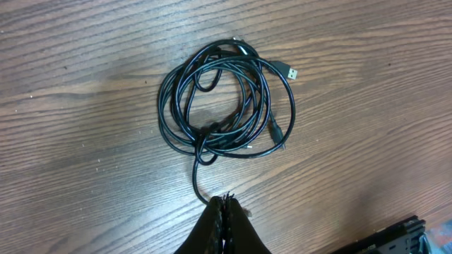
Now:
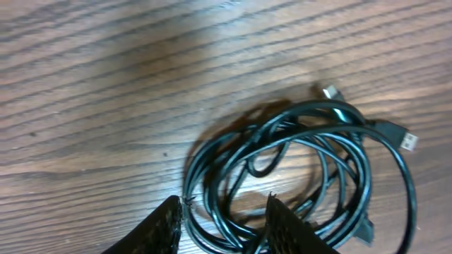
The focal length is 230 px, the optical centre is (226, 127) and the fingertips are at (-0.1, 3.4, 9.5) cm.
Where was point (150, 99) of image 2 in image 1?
[136, 46]
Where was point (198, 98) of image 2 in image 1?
[164, 46]
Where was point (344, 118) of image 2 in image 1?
[245, 52]
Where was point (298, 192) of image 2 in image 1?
[232, 110]
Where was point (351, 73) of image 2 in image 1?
[251, 32]
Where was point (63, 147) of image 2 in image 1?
[83, 76]
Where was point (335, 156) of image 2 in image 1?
[246, 77]
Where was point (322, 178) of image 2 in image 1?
[242, 95]
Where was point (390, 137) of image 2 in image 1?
[279, 69]
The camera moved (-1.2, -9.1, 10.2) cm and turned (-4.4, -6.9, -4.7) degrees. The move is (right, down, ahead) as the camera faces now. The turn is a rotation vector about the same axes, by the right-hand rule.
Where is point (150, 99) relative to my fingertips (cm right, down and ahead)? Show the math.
Same point in image 1: (136, 46)
Lens distortion: small
With the camera's turn undone = (136, 46) rotated by (4.4, 6.9, 4.7) degrees = (172, 23)
Parallax in y = 23 - 99 = -76 px
Pixels from centre = 23 - 127 = -104 px
Depth = (focal length * move down - pixels from centre * move ahead) / parallax = (230 * (-9.1) - (-104) * 10.2) / (-76) = (-2093 - (-1060.8)) / (-76) = -1032.2 / (-76) = 13.6 cm
Right of the camera = (x - centre x) * depth / focal length = (150 - 226) * 13.6 / 230 = -4.5 cm
Down from the camera = (y - centre y) * depth / focal length = (99 - 127) * 13.6 / 230 = -1.7 cm
From the fingertips = (right, down, depth) - fingertips = (-4.5, -1.7, 13.6) - (-0.1, 3.4, 9.5) = (-4.4, -5.1, 4.1) cm
Would closing now pinch that exact spot? no
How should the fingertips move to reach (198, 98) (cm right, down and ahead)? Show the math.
Same point in image 1: (164, 46)
Lens distortion: small
With the camera's turn undone = (164, 46) rotated by (4.4, 6.9, 4.7) degrees = (199, 24)
Parallax in y = 24 - 98 = -74 px
Pixels from centre = 24 - 127 = -103 px
Depth = (focal length * move down - pixels from centre * move ahead) / parallax = (230 * (-9.1) - (-103) * 10.2) / (-74) = (-2093 - (-1050.6)) / (-74) = -1042.4 / (-74) = 14.1 cm
Right of the camera = (x - centre x) * depth / focal length = (198 - 226) * 14.1 / 230 = -1.7 cm
Down from the camera = (y - centre y) * depth / focal length = (98 - 127) * 14.1 / 230 = -1.8 cm
From the fingertips = (right, down, depth) - fingertips = (-1.7, -1.8, 14.1) - (-0.1, 3.4, 9.5) = (-1.6, -5.2, 4.6) cm
Would closing now pinch that exact spot? no
